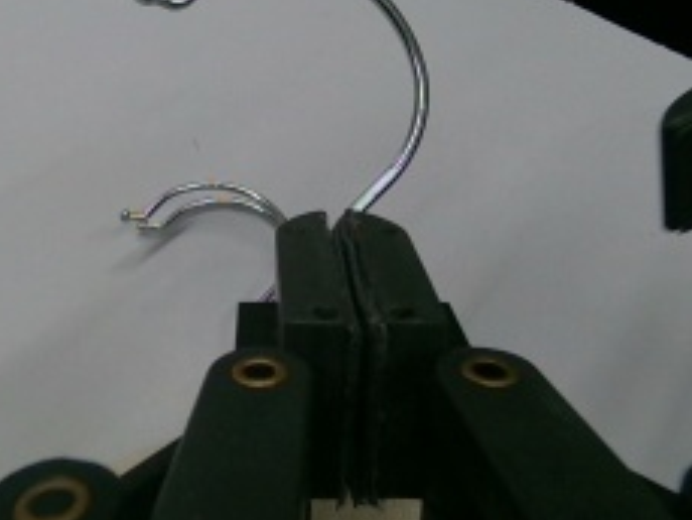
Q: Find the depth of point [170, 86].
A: 25.1 cm
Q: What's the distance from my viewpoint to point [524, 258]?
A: 22.9 cm
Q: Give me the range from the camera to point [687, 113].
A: 11.5 cm
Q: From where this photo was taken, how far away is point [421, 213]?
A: 23.4 cm
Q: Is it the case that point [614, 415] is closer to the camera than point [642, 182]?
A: yes
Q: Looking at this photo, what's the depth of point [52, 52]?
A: 25.0 cm
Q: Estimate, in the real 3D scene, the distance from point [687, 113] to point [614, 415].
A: 11.0 cm
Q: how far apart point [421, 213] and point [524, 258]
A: 3.7 cm
